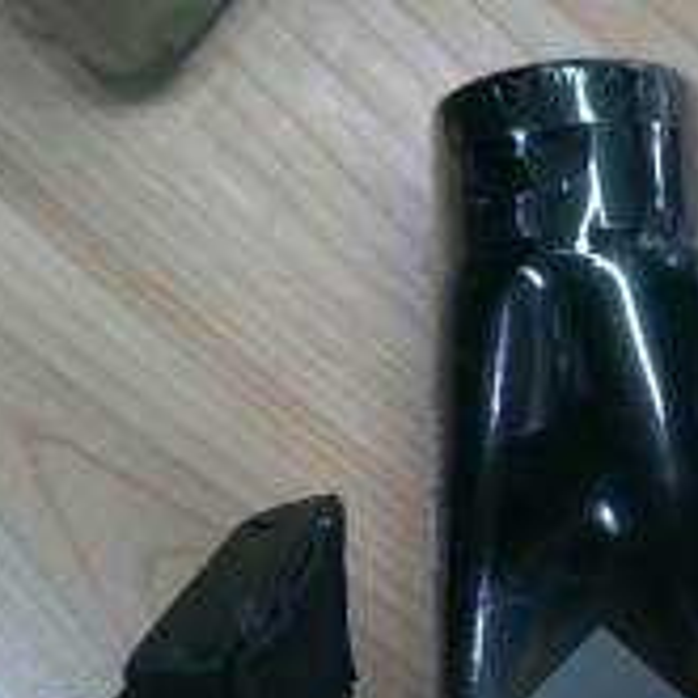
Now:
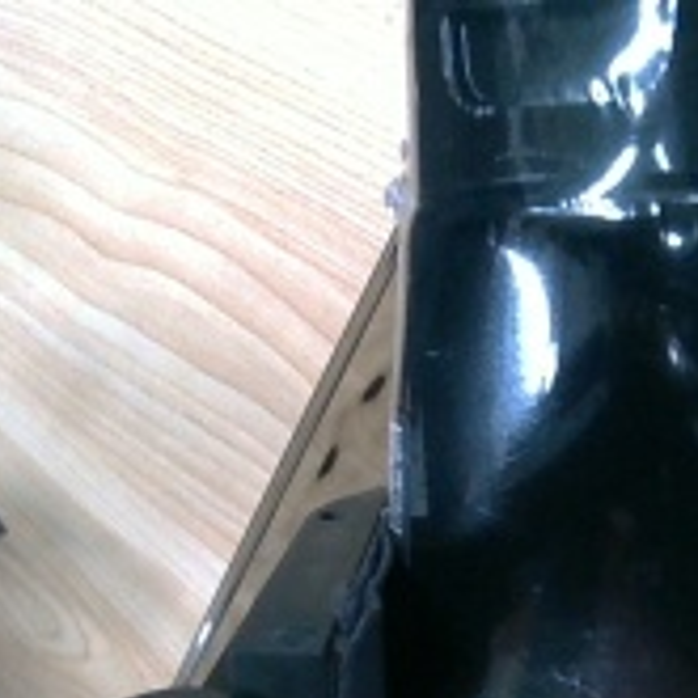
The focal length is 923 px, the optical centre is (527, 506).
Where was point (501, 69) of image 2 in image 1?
moved
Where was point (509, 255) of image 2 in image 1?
moved
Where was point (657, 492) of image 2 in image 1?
moved
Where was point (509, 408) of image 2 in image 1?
moved
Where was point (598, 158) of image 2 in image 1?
moved
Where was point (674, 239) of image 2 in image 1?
moved
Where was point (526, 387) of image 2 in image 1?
moved
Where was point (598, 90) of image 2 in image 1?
moved
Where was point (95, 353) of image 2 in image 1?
out of view
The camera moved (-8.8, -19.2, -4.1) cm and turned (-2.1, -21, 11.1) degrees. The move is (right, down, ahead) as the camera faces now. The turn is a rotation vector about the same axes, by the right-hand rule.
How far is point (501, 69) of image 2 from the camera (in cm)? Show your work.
In image 1: it moved, so can't triangulate
Depth ≈ 7.3 cm
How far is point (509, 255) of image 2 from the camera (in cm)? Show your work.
In image 1: it moved, so can't triangulate
Depth ≈ 7.5 cm
